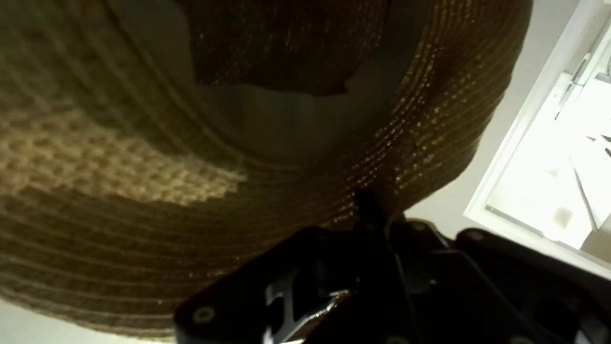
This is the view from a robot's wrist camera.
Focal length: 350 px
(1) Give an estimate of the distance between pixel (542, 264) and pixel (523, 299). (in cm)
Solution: 1.2 cm
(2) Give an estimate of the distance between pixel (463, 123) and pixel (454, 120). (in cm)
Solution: 0.4 cm
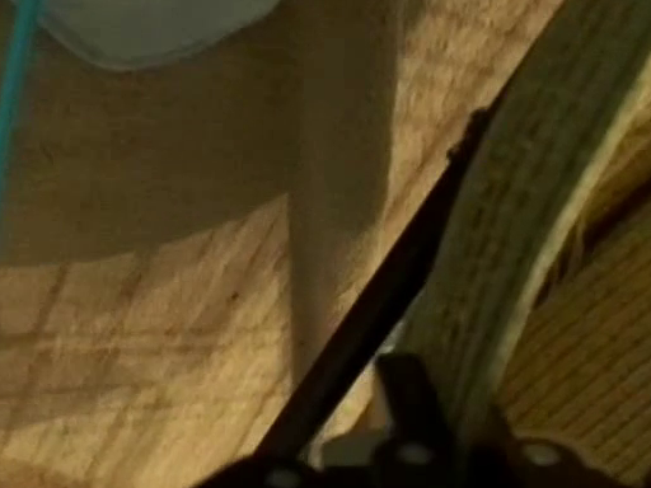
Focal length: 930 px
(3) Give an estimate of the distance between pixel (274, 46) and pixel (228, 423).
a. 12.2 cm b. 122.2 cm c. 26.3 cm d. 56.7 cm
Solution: c
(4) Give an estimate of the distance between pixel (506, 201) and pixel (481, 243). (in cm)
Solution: 0.7 cm
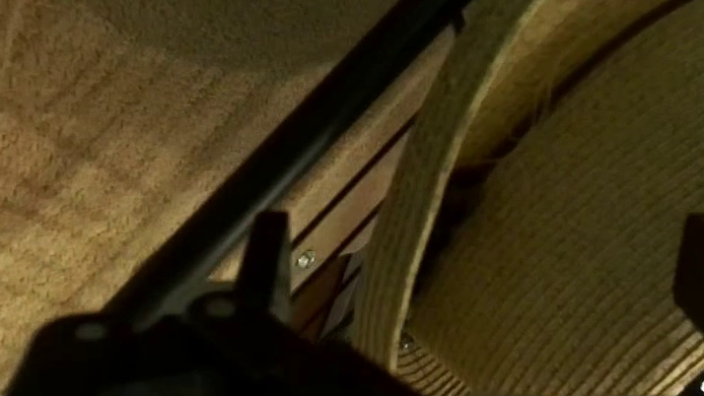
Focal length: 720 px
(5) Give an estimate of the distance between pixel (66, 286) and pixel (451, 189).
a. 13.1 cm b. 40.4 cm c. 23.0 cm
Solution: c
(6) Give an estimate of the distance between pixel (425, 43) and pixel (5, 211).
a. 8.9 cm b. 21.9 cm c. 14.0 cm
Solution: b
